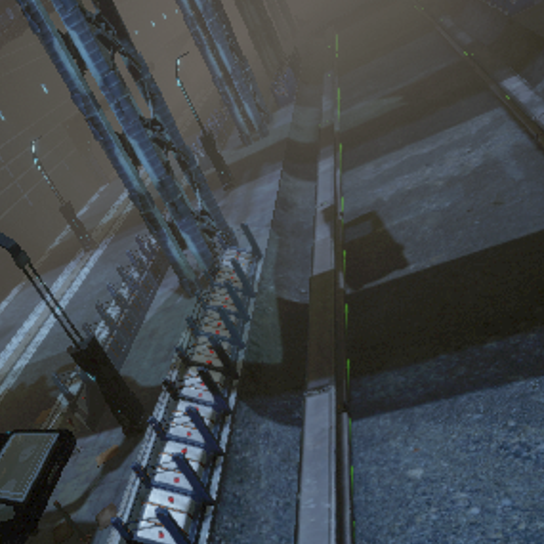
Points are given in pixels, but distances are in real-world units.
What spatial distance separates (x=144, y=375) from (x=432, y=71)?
23188 mm

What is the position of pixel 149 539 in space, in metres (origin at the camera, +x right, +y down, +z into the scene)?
(-1.97, 4.31, 9.31)

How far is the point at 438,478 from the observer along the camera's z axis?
10.6 meters

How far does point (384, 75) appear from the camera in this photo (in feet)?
118

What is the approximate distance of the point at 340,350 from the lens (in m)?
14.6

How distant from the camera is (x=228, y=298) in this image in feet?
53.2

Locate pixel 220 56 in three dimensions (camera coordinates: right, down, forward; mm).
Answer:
(-2887, -10886, 32292)

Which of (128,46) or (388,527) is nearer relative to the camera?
(388,527)

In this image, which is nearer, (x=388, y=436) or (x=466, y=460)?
(x=466, y=460)

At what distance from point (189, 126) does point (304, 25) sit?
23.0 metres

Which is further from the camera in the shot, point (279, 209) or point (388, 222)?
point (279, 209)

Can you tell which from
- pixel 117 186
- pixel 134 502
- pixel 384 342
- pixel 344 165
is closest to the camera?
pixel 134 502

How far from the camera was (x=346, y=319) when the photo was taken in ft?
52.4

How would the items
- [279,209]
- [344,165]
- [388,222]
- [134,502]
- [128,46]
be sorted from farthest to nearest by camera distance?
[344,165] > [279,209] > [388,222] > [128,46] > [134,502]

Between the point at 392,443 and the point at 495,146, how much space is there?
506 inches

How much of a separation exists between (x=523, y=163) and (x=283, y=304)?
26.7ft

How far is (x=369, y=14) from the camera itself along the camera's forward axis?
55.9 meters

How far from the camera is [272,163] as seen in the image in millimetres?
27242

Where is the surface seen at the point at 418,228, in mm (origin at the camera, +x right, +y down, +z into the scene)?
(4015, -1158, 18701)

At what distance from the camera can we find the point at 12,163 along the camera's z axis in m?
32.9

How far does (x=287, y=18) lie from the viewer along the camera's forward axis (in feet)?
188

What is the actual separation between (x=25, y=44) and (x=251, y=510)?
37901mm

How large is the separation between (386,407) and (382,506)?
249 centimetres
